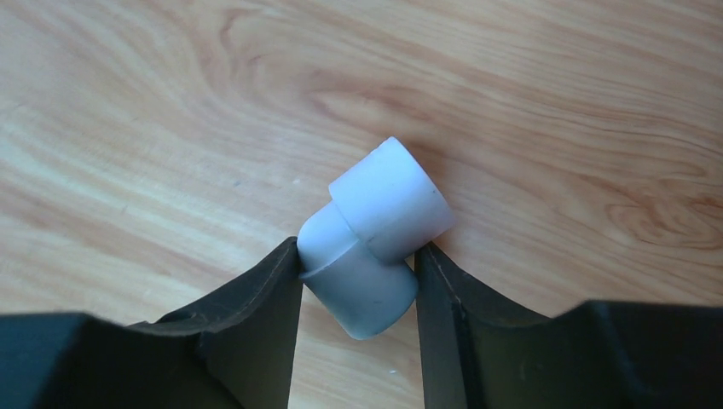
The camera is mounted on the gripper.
Measure the gap from the fingertips to the white elbow fitting at <384, 215>. In cm, please.
Answer:
4.0 centimeters
